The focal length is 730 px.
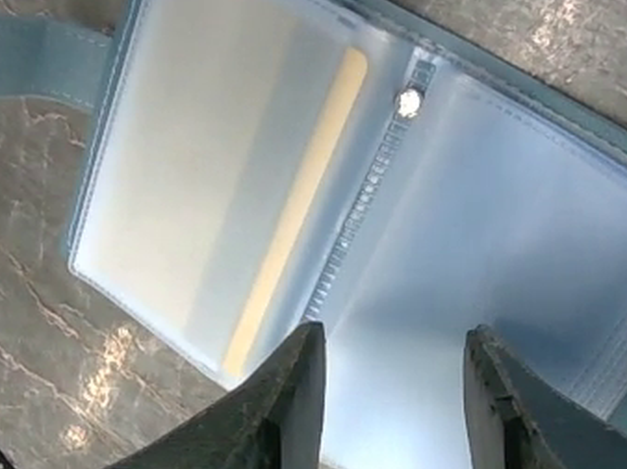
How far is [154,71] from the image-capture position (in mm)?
182

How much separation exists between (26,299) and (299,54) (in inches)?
5.13

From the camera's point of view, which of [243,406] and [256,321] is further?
[256,321]

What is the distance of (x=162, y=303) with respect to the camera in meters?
0.197

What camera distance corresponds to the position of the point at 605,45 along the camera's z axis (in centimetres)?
13.2

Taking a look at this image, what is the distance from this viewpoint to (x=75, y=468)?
0.242 meters

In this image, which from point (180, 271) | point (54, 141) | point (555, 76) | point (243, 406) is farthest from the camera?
point (54, 141)

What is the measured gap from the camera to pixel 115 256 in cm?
20.2

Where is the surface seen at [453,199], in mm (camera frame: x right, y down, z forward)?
(29, -7, 148)

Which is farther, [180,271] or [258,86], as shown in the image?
[180,271]

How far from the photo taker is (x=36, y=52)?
19.0cm

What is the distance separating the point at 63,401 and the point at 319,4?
0.500 ft

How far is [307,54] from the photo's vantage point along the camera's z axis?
16.0 cm

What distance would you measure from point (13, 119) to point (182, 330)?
0.085 metres

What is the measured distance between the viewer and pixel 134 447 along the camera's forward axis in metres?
0.225

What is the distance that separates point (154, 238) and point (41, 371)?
0.079 m

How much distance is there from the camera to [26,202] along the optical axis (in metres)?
0.230

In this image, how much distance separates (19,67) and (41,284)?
7.3 cm

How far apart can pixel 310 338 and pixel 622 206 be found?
0.064 meters

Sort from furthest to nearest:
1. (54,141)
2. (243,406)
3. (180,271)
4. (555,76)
(54,141)
(180,271)
(555,76)
(243,406)

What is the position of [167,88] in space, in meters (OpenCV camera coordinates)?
(-0.034, -0.035, 0.181)

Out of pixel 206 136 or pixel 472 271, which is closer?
pixel 472 271

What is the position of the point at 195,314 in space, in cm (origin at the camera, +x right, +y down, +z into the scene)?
(-3.0, 2.1, 19.2)
